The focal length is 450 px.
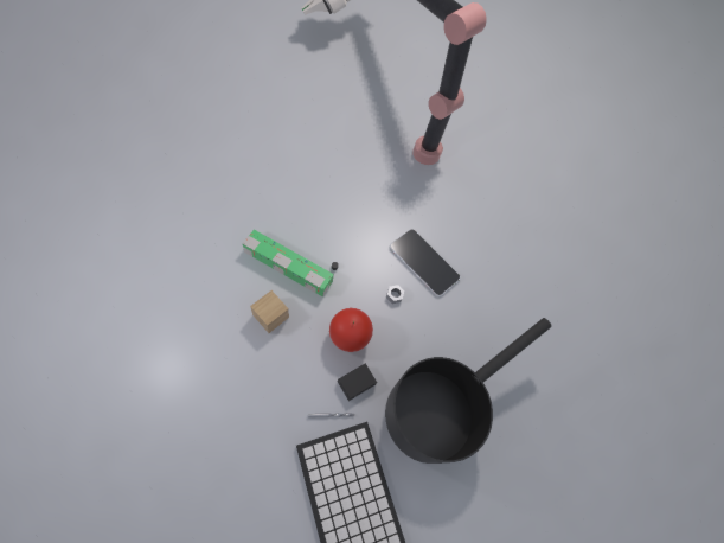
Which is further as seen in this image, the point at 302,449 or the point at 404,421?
the point at 404,421

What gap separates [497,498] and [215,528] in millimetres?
474

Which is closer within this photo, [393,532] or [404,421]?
[393,532]

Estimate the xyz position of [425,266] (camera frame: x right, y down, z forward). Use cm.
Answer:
(13.7, -1.2, 95.6)

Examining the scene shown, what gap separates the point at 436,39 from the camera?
4.242ft

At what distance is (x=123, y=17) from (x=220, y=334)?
91.6 cm

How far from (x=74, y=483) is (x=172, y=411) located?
0.559 feet

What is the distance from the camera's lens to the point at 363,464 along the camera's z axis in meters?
0.767

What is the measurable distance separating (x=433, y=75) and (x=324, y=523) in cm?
109.9

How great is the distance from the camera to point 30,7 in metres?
1.143

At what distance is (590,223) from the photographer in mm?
1074

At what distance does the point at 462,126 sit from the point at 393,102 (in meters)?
0.189

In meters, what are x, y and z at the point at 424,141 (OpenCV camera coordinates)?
(0.147, -0.303, 1.045)

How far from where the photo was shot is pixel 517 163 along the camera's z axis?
3.699 ft

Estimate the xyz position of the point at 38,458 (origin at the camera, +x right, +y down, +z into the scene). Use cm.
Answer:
(-51.7, 29.9, 72.4)

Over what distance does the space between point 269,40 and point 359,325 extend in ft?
2.791

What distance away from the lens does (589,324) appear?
0.955 metres

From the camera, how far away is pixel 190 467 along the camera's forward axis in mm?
745

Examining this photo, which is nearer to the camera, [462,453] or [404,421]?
[462,453]

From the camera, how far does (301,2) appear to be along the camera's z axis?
128.6cm

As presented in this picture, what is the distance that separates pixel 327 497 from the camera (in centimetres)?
73.6
